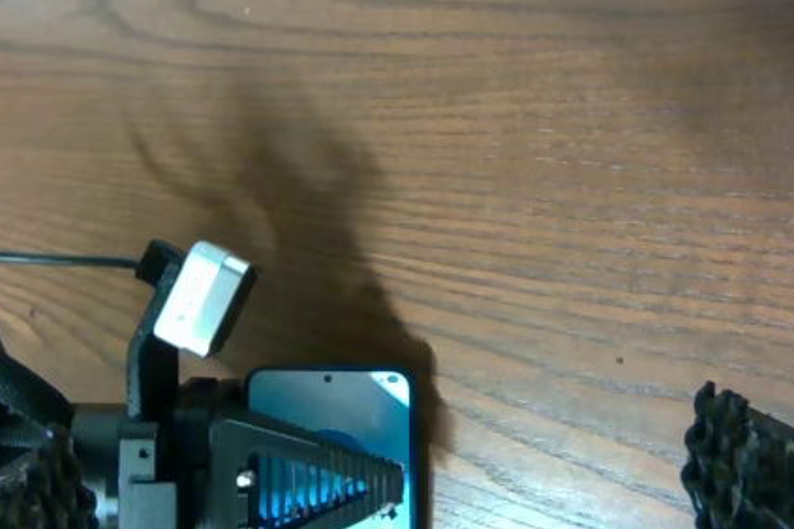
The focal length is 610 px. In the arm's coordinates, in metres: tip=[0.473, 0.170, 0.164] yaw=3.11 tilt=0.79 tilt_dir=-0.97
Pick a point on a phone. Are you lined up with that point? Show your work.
Phone: at (348, 404)
Where the gripper would land, going straight down: (587, 410)
Offset right in the image ≈ -0.095 m
Offset up in the image ≈ 0.000 m
Image right, in the arm's axes = (cos(yaw), sin(yaw)) = (cos(3.11), sin(3.11)) = (-1.000, 0.032)
Image up, in the arm's axes = (-sin(yaw), cos(yaw)) = (-0.032, -1.000)
Move = offset right × image right + offset up × image up = -0.095 × (-1.000, 0.032) + 0.000 × (-0.032, -1.000) = (0.095, -0.003) m
Target = tip + move = (0.473, 0.170) + (0.095, -0.003) = (0.568, 0.167) m
Distance to move = √(0.095² + (-0.003)²) = 0.095 m
Lined up (within 0.02 m)? 0.095 ≥ 0.02, so no
